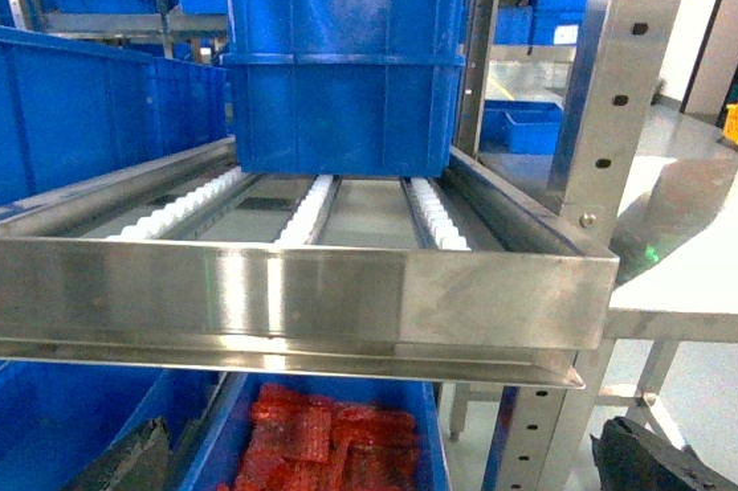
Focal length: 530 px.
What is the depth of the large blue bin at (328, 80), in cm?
76.1
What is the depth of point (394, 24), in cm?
72.4
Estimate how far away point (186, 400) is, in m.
1.09
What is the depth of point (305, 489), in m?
0.81
